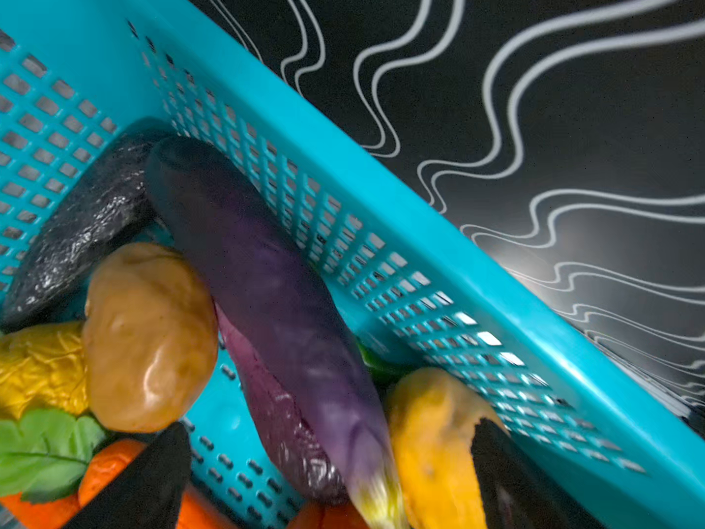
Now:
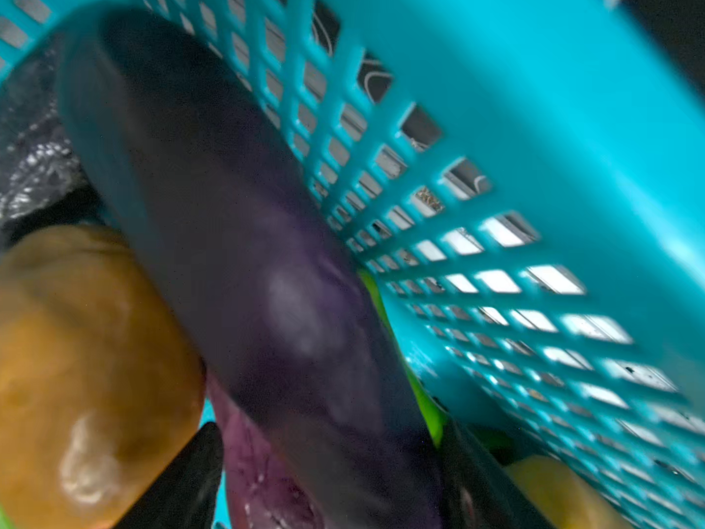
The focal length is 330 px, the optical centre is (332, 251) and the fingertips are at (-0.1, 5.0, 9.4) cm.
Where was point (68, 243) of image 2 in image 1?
[150, 251]
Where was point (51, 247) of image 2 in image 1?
[140, 253]
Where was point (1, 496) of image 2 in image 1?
[99, 398]
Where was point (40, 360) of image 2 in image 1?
[143, 310]
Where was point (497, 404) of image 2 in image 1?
[406, 343]
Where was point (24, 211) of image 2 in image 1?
[102, 237]
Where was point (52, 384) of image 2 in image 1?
[149, 324]
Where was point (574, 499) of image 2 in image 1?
[439, 379]
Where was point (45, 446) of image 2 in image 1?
[138, 362]
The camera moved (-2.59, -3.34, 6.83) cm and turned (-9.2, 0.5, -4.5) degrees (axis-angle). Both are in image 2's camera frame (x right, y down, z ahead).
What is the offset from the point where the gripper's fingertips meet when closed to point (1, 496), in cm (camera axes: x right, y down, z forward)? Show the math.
Match in image 1: (99, 398)
Lens distortion: small
Corrected for the turn = (99, 398) rotated by (9.2, -0.5, 4.5) degrees = (98, 321)
Parallax in y = 321 - 496 = -175 px
Pixels from centre = 321 - 251 = 70 px
Depth = (focal length · move down - pixels from centre · move ahead) / parallax = (330 · (-3.34) - 70 · 6.83) / (-175) = (-1102.2 - 478.1) / (-175) = -1580.3 / (-175) = 9.0 cm
Right of the camera ≈ -9.1 cm
Down from the camera ≈ 6.3 cm
From the fingertips = (right, down, depth) - fingertips = (-9.1, 6.3, 9.0) - (-0.1, 5.0, 9.4) = (-9.0, 1.3, -0.4) cm
Between the fingers? no
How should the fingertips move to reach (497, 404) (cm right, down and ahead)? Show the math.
Match in image 1: (406, 343)
Lens distortion: small
Corrected for the turn = (406, 343) rotated by (9.2, -0.5, 4.5) degrees = (396, 293)
Parallax in y = 293 - 404 = -111 px
Pixels from centre = 293 - 251 = 42 px
Depth = (focal length · move down - pixels from centre · move ahead) / parallax = (330 · (-3.34) - 42 · 6.83) / (-111) = (-1102.2 - 286.86) / (-111) = -1389.06 / (-111) = 12.5 cm
Right of the camera ≈ 6.3 cm
Down from the camera ≈ 5.4 cm
From the fingertips = (right, down, depth) - fingertips = (6.3, 5.4, 12.5) - (-0.1, 5.0, 9.4) = (6.4, 0.4, 3.1) cm
Between the fingers? no
